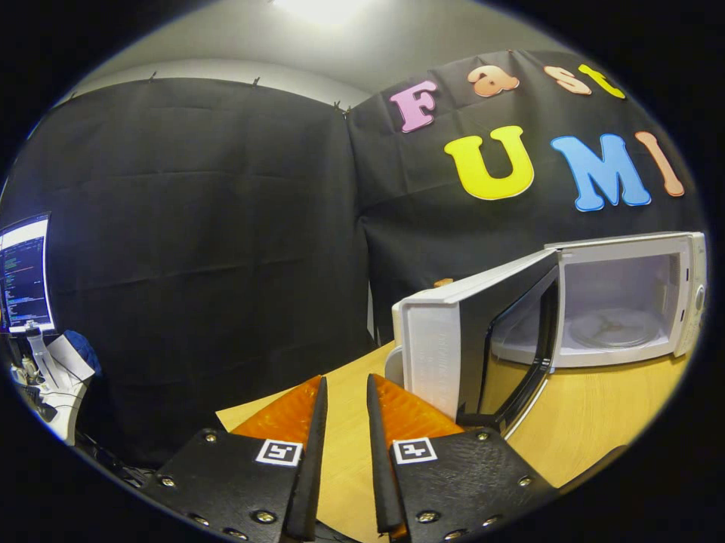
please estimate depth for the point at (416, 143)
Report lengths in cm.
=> 91.0 centimetres.
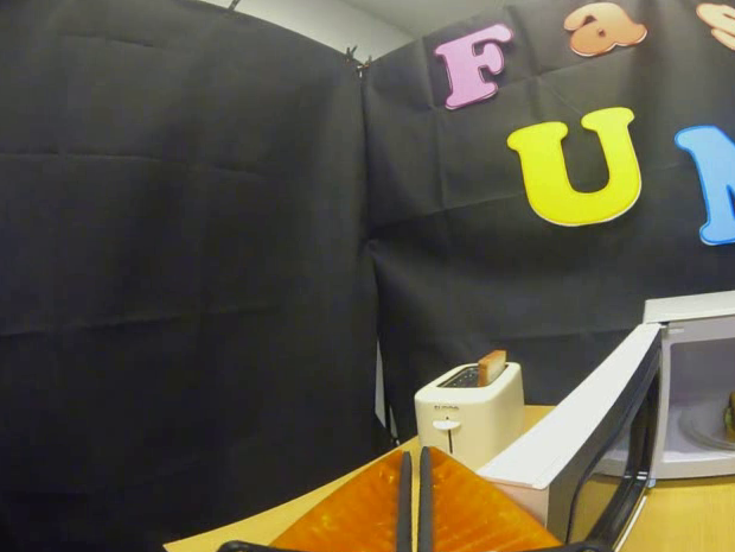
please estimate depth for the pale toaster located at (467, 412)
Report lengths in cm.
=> 49.0 centimetres.
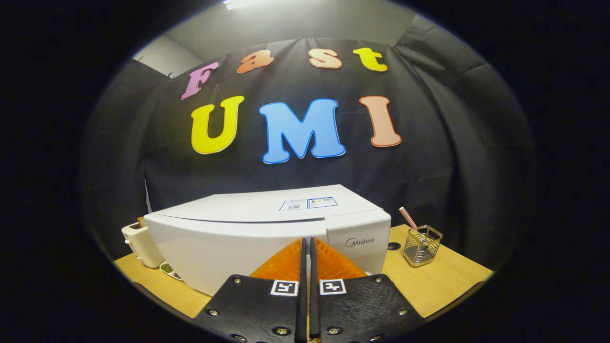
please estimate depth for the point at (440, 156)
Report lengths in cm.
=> 52.3 centimetres.
